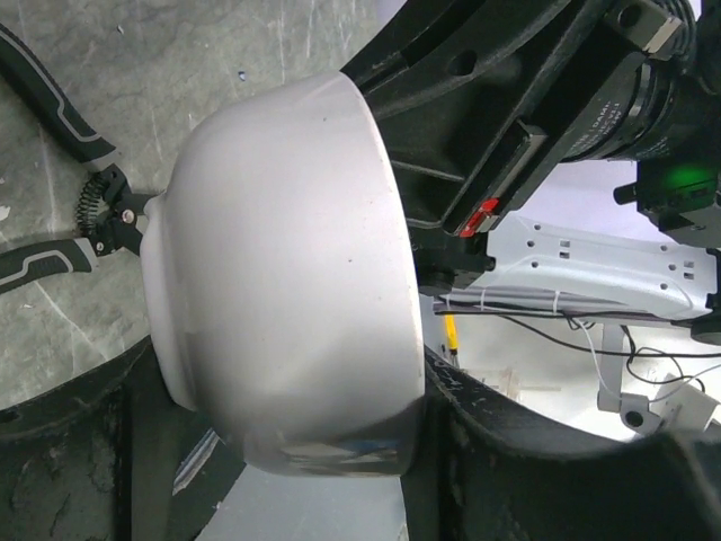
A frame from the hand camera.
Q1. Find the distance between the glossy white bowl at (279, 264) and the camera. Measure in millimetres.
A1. 89

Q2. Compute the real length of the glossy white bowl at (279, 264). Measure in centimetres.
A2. 8.1

